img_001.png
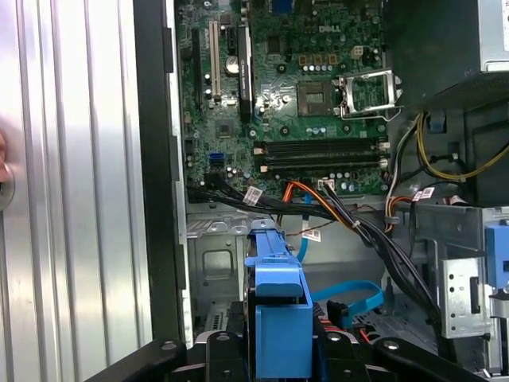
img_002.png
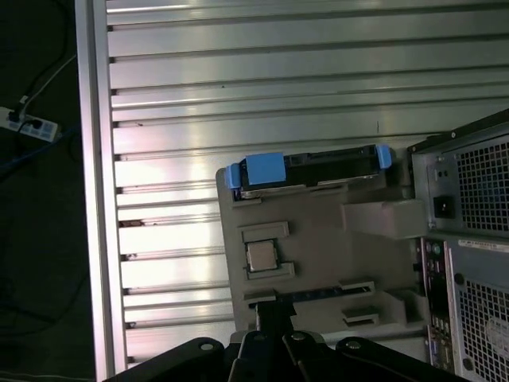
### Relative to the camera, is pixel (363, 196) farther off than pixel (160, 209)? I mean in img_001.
yes

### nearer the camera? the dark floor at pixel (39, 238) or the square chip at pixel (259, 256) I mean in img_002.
square chip

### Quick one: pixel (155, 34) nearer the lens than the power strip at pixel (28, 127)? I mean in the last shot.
yes

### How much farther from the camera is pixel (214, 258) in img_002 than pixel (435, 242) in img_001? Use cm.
7.6

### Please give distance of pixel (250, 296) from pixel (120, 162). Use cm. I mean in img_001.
31.9

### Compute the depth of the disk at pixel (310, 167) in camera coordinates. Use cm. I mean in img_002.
22.4

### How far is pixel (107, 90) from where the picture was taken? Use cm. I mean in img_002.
37.9

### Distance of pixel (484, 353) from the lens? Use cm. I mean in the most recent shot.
28.0

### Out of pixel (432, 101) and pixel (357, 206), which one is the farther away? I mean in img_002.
pixel (432, 101)

